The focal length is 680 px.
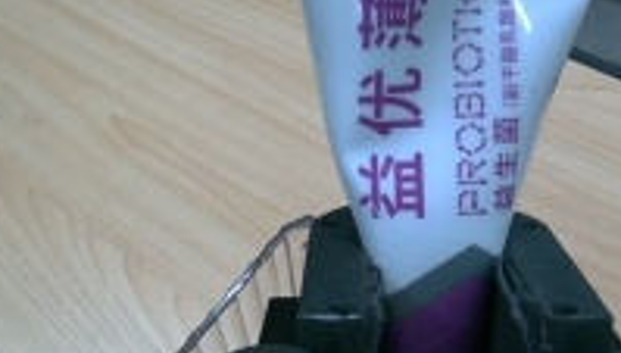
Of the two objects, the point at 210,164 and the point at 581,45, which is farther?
the point at 581,45

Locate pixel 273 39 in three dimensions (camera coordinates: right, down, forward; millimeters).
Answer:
(-20, -75, 383)

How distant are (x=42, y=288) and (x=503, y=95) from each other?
241 mm

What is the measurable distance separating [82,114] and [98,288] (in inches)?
4.19

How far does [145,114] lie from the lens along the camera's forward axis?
13.58 inches

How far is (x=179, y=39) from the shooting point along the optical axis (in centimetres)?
38.5

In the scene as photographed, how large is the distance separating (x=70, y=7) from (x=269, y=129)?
0.517 ft

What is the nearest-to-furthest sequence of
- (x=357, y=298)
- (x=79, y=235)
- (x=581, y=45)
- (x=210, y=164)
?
(x=357, y=298) → (x=79, y=235) → (x=210, y=164) → (x=581, y=45)

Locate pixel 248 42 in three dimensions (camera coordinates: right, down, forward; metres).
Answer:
(-0.033, -0.073, 0.381)

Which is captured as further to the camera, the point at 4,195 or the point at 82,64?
the point at 82,64

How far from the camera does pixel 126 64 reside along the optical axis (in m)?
0.37

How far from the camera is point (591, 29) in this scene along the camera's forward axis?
4.386ft

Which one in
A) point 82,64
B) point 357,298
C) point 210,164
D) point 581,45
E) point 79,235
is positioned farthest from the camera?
point 581,45

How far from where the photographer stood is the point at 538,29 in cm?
8.0

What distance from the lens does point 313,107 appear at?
0.34 meters

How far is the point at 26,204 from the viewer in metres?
0.31

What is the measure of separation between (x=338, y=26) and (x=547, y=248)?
3.9 centimetres

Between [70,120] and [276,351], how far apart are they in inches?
11.73

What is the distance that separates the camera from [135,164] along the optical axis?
0.32m

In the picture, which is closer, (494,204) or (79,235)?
(494,204)

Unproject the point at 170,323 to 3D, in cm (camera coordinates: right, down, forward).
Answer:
(-5.4, 5.7, 26.4)

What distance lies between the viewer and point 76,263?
11.23 inches
